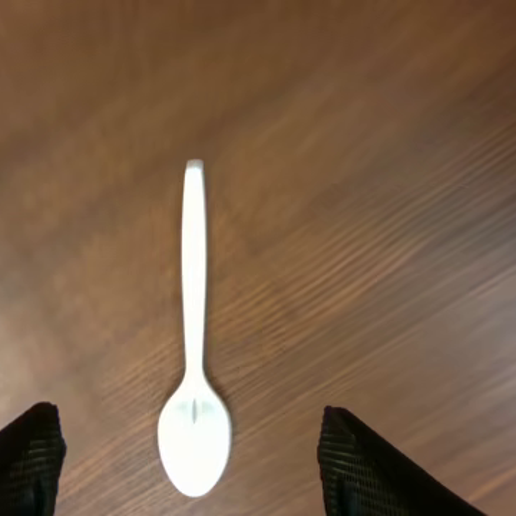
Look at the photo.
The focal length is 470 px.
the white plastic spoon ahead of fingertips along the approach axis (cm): 10.8
